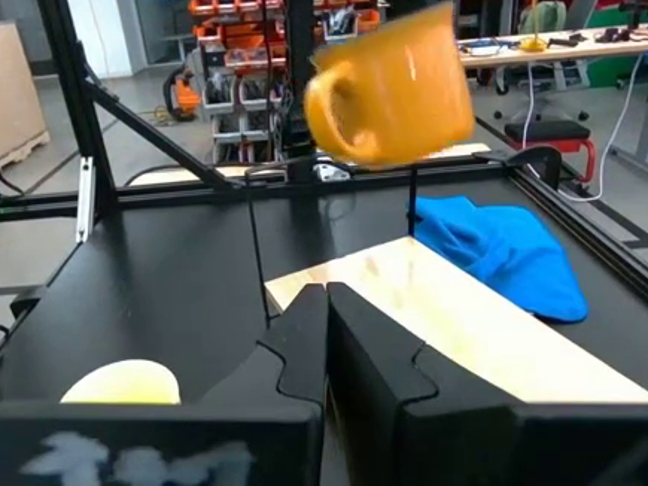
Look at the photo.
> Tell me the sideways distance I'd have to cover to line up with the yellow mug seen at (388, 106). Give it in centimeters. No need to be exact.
Right 6 centimeters
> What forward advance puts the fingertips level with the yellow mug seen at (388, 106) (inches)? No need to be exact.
About 10 inches
